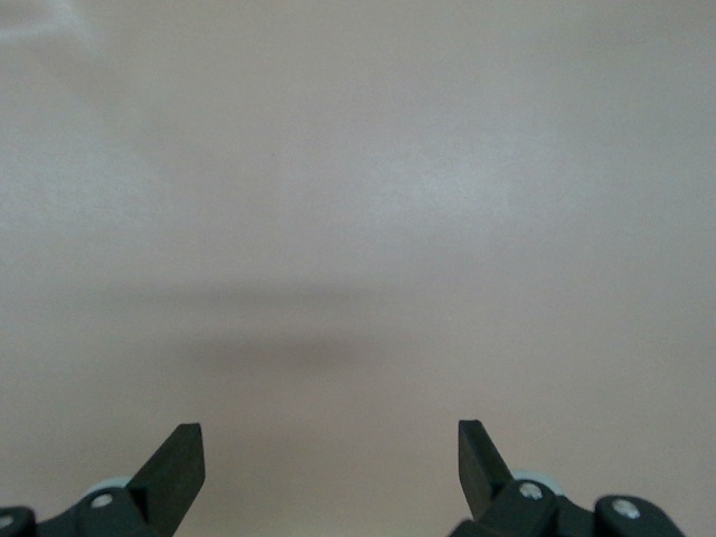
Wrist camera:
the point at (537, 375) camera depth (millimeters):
644
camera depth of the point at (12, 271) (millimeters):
666
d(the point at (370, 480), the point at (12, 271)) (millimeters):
645
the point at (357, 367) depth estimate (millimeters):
656
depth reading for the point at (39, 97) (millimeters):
637
